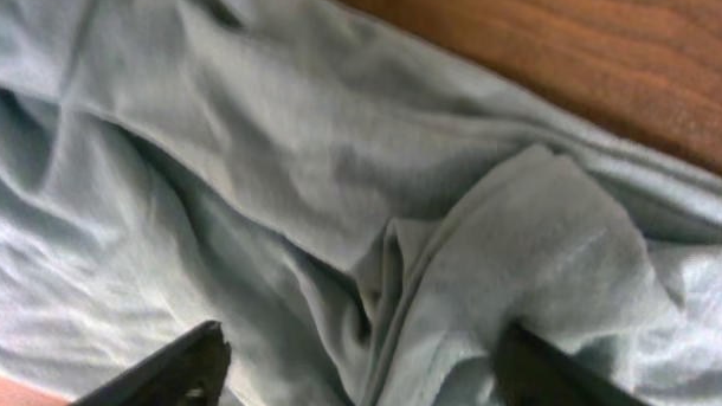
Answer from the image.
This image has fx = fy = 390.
Check: the spot at (487,282) nearer than 0.2 m to camera? Yes or no? Yes.
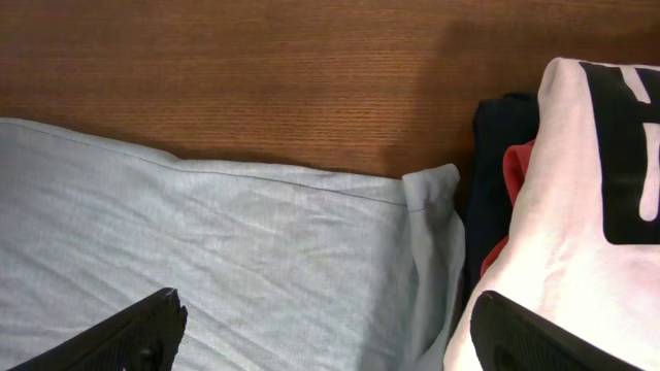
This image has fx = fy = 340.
Check: the spot at (95,304) nearer than 0.5 m to camera? Yes or no? Yes.
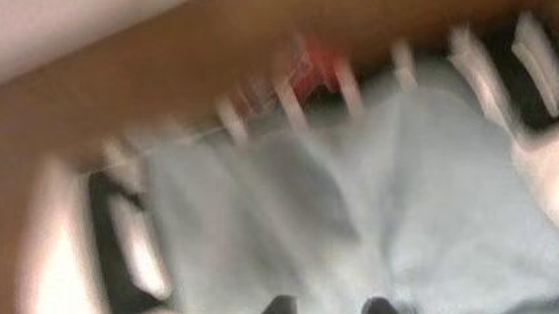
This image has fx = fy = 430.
Check: the spot at (82,137) nearer than 0.6 m to camera? Yes or no? Yes.
